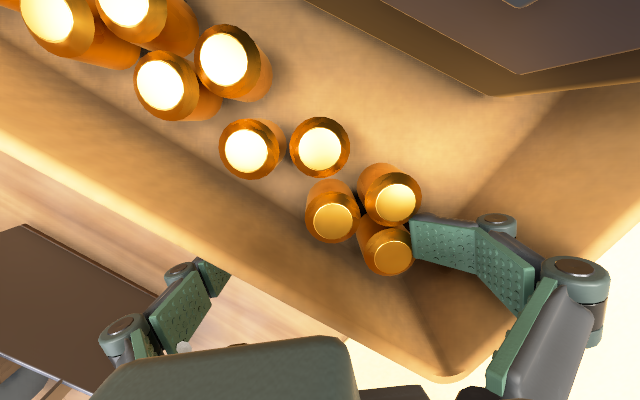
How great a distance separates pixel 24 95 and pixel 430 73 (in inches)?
7.86

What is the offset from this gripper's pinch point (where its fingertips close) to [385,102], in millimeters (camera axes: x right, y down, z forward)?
(36, -84, -12)

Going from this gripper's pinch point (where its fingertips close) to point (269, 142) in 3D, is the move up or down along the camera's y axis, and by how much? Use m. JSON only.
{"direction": "up", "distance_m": 0.053}

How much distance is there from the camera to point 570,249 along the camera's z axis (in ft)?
0.345

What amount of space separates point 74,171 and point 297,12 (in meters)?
0.132

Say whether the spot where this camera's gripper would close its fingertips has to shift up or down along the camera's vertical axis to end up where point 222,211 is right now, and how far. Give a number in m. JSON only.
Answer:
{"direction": "up", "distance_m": 0.019}

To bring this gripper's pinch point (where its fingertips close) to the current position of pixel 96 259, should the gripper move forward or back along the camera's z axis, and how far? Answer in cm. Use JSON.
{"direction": "forward", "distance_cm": 3.9}

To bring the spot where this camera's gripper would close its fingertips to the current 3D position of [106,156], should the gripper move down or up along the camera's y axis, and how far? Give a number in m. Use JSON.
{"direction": "up", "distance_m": 0.042}

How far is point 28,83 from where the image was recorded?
0.393 feet

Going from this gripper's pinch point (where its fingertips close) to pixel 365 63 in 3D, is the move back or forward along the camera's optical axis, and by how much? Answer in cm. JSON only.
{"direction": "back", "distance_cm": 1.8}

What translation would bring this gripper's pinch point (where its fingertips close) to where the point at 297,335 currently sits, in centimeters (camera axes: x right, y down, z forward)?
(-2.5, 9.9, 6.3)

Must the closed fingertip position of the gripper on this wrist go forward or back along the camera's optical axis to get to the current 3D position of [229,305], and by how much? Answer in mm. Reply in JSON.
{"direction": "forward", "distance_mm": 53}

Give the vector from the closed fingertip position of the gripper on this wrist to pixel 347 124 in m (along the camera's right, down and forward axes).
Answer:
(0.013, -0.072, -0.008)

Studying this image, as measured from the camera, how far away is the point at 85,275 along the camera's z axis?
196 millimetres

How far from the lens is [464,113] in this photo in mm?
161

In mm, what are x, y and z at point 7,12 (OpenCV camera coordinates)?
(-174, -105, 144)

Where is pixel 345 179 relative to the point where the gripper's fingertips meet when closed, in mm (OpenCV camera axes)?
(13, -38, 3)

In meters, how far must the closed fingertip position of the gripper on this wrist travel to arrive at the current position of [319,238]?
0.023

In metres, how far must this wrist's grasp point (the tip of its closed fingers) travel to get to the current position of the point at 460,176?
0.098

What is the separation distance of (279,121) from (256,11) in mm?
60
